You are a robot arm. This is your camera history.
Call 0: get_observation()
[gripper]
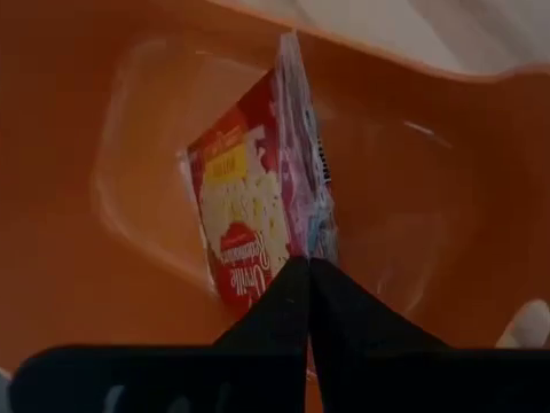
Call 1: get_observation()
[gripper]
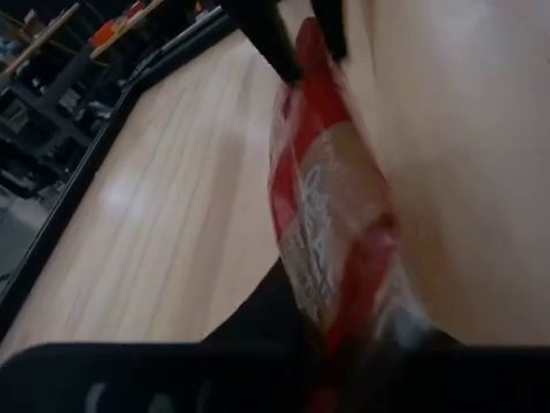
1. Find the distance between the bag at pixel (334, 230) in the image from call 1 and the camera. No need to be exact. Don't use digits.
seven centimetres
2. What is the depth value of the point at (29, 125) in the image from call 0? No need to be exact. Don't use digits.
twenty-two centimetres
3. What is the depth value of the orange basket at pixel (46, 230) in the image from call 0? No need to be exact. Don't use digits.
twenty-five centimetres
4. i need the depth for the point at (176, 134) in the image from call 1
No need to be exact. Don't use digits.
forty-one centimetres
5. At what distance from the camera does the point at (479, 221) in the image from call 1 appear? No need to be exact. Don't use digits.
fifteen centimetres
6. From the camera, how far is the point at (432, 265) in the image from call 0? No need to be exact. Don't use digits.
twenty-one centimetres
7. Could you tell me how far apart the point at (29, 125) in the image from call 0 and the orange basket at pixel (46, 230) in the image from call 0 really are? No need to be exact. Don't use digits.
seven centimetres
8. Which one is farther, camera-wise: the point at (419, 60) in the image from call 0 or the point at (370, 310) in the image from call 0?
the point at (419, 60) in the image from call 0
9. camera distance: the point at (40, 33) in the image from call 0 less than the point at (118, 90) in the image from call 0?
yes
